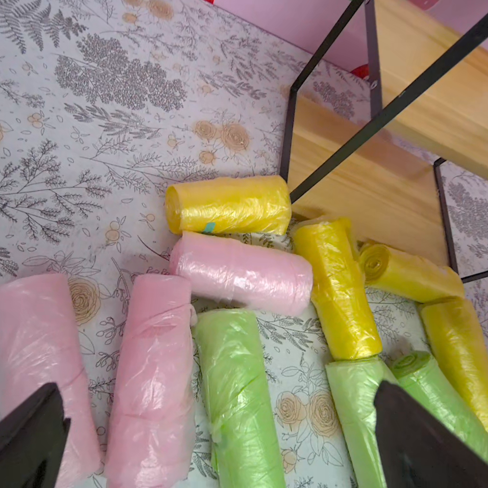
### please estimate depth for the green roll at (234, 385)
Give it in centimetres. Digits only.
25.6

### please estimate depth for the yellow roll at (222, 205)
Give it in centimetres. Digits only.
32.0

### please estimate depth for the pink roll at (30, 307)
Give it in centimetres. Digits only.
22.6

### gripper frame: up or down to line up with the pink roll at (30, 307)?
down

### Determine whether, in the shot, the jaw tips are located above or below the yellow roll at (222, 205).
below

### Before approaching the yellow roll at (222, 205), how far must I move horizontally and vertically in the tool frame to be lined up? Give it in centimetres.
left 0.3 / down 5.2

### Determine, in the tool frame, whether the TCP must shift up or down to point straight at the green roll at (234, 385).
down

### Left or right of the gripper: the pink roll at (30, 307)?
left

